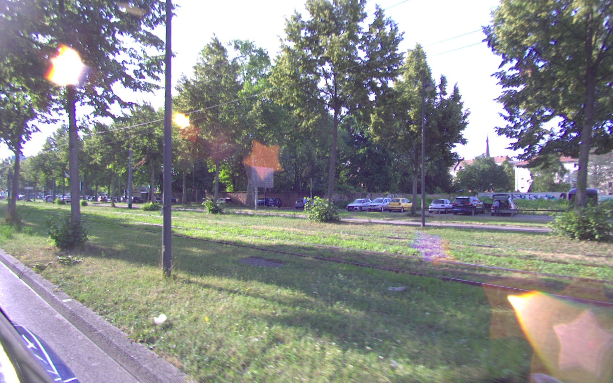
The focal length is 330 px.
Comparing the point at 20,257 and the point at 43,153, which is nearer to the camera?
the point at 20,257

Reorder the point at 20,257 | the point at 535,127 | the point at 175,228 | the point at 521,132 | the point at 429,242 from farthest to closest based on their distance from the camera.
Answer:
1. the point at 521,132
2. the point at 535,127
3. the point at 175,228
4. the point at 429,242
5. the point at 20,257

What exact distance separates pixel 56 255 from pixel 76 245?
83cm

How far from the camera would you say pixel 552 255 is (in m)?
7.84

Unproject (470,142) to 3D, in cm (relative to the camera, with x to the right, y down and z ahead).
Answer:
(1178, -343, 2370)

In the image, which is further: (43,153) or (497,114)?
(43,153)

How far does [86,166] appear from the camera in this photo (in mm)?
40778

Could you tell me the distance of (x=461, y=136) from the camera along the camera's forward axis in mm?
23564

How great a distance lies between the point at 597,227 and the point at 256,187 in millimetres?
27770

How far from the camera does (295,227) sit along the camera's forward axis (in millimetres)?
14958

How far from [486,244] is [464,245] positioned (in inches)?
33.0

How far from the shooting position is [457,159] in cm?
2430

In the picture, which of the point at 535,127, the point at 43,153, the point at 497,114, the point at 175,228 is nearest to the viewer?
the point at 175,228

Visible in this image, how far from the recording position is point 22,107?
14.0m

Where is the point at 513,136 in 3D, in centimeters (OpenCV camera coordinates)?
(1309, -337, 2084)

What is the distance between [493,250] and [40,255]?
10.7 metres

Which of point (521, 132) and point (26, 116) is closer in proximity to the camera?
point (26, 116)

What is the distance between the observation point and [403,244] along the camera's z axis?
9603mm

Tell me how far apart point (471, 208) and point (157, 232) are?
2758 centimetres

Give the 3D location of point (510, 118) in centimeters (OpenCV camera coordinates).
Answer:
(1305, -452, 2103)

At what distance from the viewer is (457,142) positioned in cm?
2439

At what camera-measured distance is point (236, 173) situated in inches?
2154

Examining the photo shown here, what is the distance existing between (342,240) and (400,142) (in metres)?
15.0
